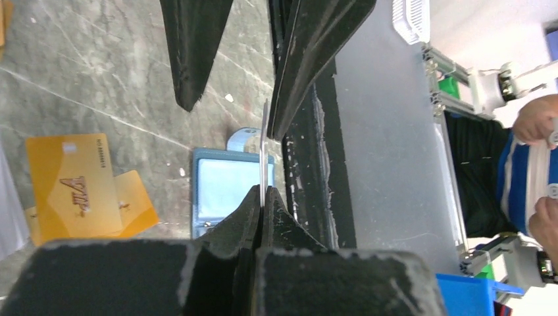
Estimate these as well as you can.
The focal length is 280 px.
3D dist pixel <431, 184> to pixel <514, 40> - 1.914 m
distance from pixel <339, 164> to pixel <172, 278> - 0.420 m
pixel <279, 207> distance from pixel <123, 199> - 0.195 m
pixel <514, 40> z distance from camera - 1.857 m
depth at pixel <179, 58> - 0.105 m
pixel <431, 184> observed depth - 0.641 m
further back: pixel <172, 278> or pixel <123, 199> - pixel <123, 199>
